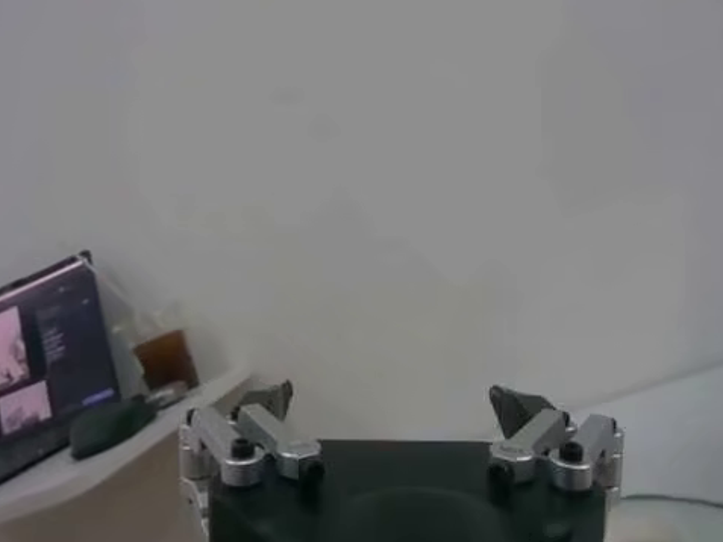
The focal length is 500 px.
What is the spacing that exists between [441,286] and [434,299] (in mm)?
19

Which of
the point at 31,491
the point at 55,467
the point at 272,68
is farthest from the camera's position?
the point at 272,68

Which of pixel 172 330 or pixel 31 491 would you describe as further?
pixel 172 330

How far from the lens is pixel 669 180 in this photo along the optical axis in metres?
0.582

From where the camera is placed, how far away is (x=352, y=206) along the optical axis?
2.198 feet

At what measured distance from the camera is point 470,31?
62.0 centimetres

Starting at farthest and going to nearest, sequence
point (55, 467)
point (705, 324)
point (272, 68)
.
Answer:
point (272, 68)
point (705, 324)
point (55, 467)

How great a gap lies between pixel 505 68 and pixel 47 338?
0.763m

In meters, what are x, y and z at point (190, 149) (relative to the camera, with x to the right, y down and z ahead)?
(-0.244, -0.174, 0.719)

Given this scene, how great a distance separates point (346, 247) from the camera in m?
0.677

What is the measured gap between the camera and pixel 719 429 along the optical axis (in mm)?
457

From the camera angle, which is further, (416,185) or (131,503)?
(131,503)

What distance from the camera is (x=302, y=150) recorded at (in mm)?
680

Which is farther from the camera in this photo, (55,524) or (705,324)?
(55,524)

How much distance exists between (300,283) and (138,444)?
29.4cm

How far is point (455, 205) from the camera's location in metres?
0.639

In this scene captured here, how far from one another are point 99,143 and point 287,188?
1.007 feet

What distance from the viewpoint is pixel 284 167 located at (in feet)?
2.257

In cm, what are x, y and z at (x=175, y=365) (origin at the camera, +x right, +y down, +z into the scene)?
(-25.8, 13.1, 69.4)

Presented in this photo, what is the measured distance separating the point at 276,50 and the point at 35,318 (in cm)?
55.0

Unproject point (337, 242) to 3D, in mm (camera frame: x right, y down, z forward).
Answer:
(-33, -38, 679)

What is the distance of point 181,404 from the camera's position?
23.31 inches

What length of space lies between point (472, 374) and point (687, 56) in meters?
0.456
